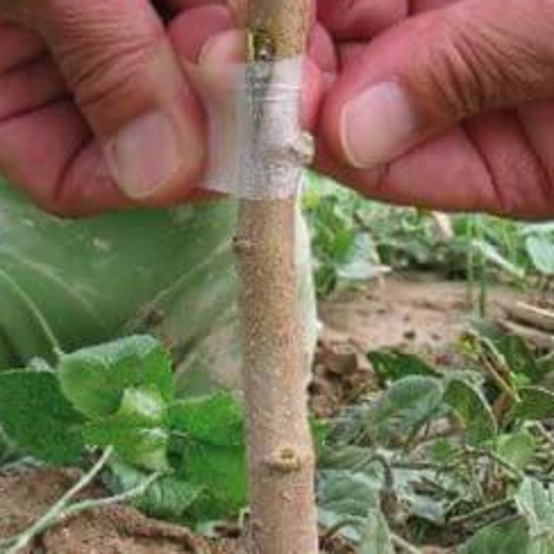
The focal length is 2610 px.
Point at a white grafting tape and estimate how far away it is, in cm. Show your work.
Location: (253, 128)
Endpoints: (246, 64), (262, 198)
Size in pixels = √((262 − 246)² + (198 − 64)²) = 135 px
Physical size ≈ 2.8 cm
Depth = focal length × physical size ÷ size in pixels = 2610 × 2.8 ÷ 135 = 54.1 cm
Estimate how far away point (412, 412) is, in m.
0.675
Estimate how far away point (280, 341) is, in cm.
54.0
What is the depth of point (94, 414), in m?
0.606
